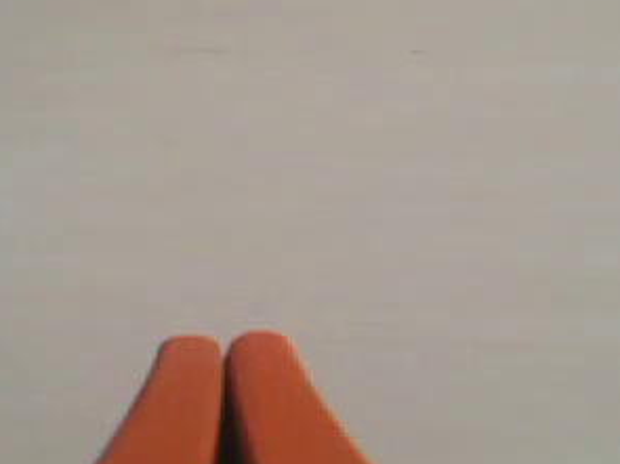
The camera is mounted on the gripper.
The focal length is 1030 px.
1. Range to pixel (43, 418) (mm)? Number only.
352
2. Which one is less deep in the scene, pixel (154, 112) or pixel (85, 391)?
pixel (85, 391)
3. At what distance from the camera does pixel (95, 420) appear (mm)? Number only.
351
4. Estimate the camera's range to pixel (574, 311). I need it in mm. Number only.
398
